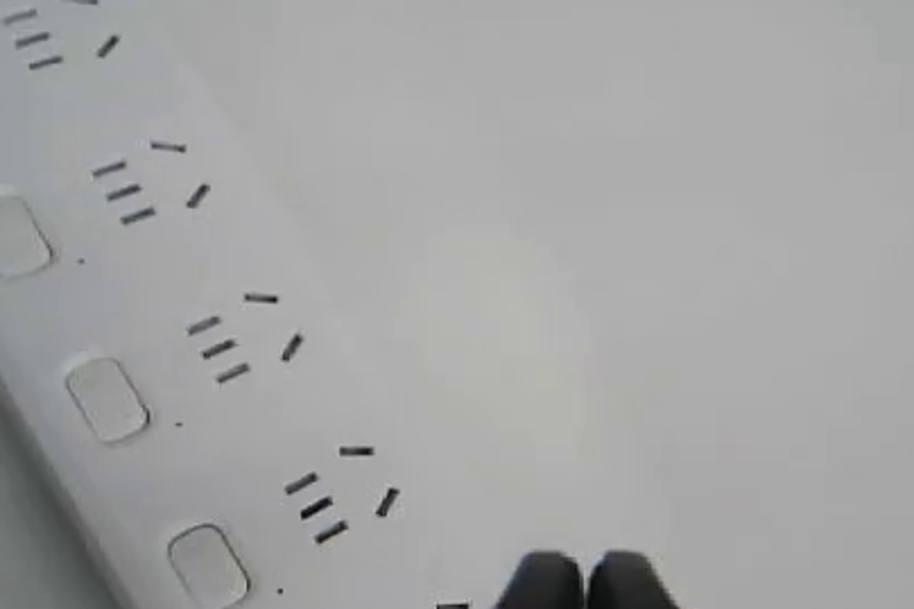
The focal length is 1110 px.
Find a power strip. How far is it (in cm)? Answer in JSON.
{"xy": [143, 302], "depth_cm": 24.9}
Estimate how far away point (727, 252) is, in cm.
35.5
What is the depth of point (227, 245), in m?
0.26
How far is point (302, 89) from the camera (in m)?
0.31
